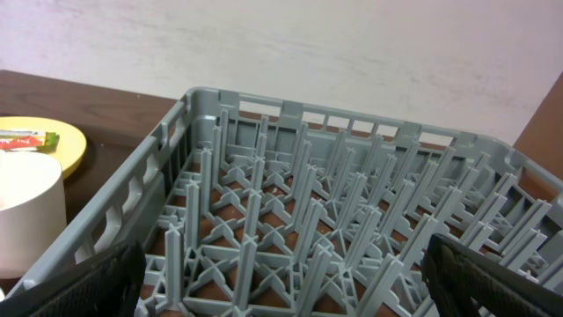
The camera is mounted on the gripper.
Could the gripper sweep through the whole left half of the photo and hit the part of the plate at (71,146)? yes
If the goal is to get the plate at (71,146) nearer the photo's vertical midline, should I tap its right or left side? left
